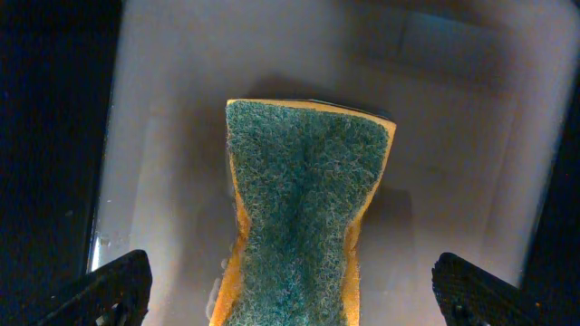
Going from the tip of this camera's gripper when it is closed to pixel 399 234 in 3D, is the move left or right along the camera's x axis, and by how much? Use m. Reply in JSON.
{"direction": "right", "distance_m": 0.043}

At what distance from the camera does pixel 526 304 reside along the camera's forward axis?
0.062m

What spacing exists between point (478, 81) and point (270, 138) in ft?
0.274

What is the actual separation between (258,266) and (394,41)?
9.4cm

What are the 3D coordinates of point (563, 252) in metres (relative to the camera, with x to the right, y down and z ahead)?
(0.104, 0.034, 0.111)

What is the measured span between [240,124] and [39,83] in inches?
2.74

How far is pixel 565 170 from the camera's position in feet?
0.361

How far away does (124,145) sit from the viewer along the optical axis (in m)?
0.118

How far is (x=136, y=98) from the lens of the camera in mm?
116

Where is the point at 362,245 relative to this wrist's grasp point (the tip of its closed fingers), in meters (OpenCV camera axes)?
(0.029, -0.001, 0.022)

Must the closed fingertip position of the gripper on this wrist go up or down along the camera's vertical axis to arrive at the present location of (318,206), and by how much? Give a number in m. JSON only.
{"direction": "up", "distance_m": 0.021}

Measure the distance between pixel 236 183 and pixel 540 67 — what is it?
119 mm

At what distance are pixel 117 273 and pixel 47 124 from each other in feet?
0.196

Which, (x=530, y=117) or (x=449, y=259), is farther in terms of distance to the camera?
(x=530, y=117)

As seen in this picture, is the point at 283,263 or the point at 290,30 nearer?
the point at 283,263

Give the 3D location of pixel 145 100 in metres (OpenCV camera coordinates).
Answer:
(-0.058, -0.025, 0.116)

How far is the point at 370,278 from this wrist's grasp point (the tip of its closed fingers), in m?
0.041

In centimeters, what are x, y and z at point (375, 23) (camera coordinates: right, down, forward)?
(3.2, -5.3, 11.0)

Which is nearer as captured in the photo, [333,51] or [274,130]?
[274,130]

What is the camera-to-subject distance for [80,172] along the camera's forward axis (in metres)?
0.110

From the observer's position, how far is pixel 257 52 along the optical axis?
113 mm

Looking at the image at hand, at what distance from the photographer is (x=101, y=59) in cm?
11.0

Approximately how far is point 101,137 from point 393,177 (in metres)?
0.116

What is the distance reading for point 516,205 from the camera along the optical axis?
0.371ft

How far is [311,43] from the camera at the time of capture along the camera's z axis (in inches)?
4.41
